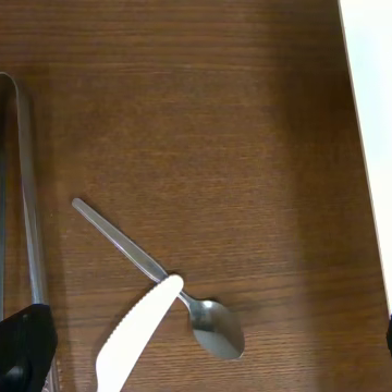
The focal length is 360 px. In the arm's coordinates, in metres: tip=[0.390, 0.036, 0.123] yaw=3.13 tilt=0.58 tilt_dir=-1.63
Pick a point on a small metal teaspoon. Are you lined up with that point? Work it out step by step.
Small metal teaspoon: at (158, 277)
Where the gripper would land: (216, 274)
Error right in the image ≈ -0.037 m
Error up in the image ≈ -0.001 m
Image right, in the arm's axes = (cos(yaw), sin(yaw)) = (cos(3.13), sin(3.13)) = (-1.000, 0.012)
Image up, in the arm's axes = (-sin(yaw), cos(yaw)) = (-0.012, -1.000)
Move = error right × image right + error up × image up = -0.037 × (-1.000, 0.012) + (-0.001) × (-0.012, -1.000) = (0.037, 0.001) m
Goal = tip + move = (0.390, 0.036) + (0.037, 0.001) = (0.427, 0.037) m
Distance to move = √(0.037² + 0.001²) = 0.037 m
Lined up (within 0.02 m)? 0.037 ≥ 0.02, so no
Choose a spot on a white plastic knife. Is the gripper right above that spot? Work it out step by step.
White plastic knife: at (136, 337)
Where the gripper would land: (216, 274)
Error right in the image ≈ -0.049 m
Error up in the image ≈ -0.039 m
Image right, in the arm's axes = (cos(yaw), sin(yaw)) = (cos(3.13), sin(3.13)) = (-1.000, 0.012)
Image up, in the arm's axes = (-sin(yaw), cos(yaw)) = (-0.012, -1.000)
Move = error right × image right + error up × image up = -0.049 × (-1.000, 0.012) + (-0.039) × (-0.012, -1.000) = (0.049, 0.038) m
Goal = tip + move = (0.390, 0.036) + (0.049, 0.038) = (0.439, 0.074) m
Distance to move = √(0.049² + 0.038²) = 0.062 m
Lined up (within 0.02 m)? 0.062 ≥ 0.02, so no
